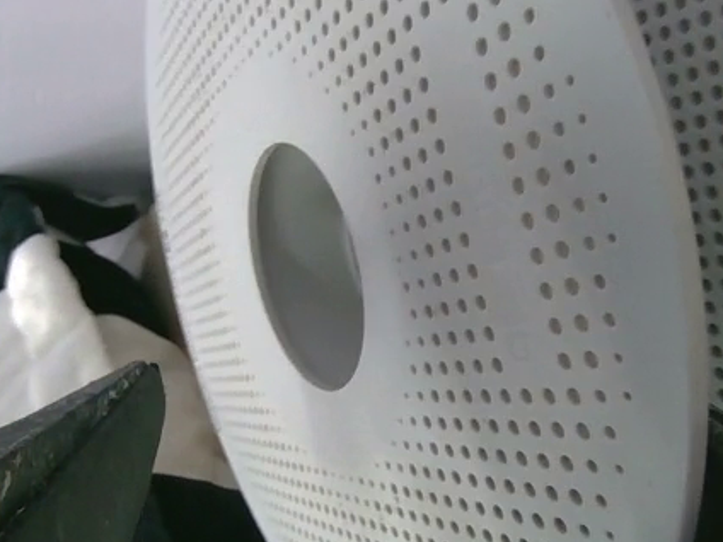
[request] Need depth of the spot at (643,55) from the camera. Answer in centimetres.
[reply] About 7.7 centimetres.
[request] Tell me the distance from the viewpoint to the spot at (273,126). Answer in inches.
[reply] About 6.0 inches.
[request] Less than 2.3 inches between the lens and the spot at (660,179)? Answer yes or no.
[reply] No.
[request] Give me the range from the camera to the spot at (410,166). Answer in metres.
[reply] About 0.116 metres.
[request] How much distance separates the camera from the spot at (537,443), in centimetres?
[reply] About 10.1 centimetres.
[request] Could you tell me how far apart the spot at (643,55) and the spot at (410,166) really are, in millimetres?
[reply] About 46 millimetres.
